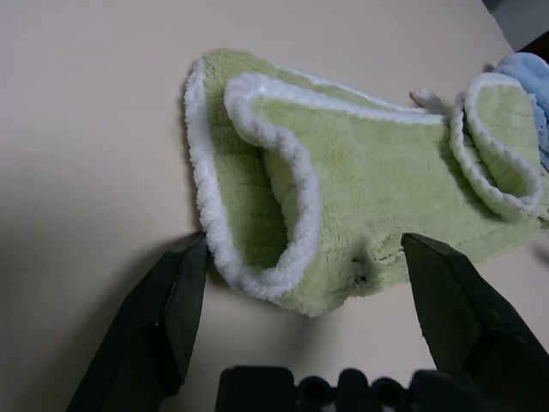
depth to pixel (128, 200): 130 millimeters
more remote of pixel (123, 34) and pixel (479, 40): pixel (479, 40)
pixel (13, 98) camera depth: 121 millimeters
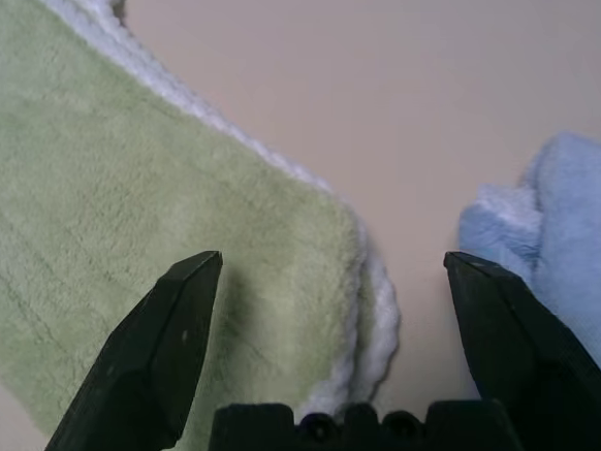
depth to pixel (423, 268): 149 millimeters
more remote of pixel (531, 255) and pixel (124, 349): pixel (531, 255)
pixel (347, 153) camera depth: 174 millimeters
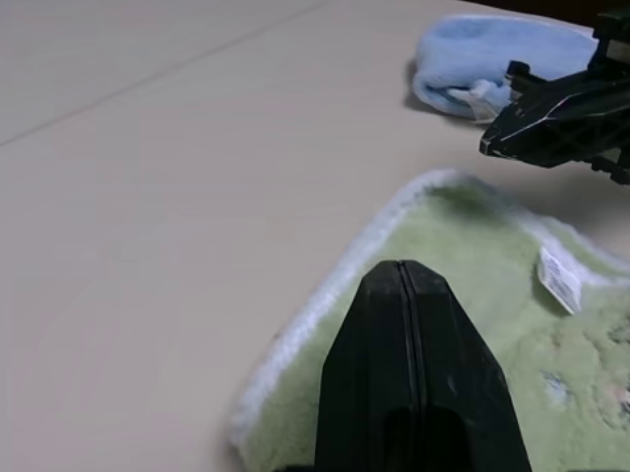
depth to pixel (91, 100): 403 millimeters
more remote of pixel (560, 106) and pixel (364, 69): pixel (364, 69)
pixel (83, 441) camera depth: 200 millimeters
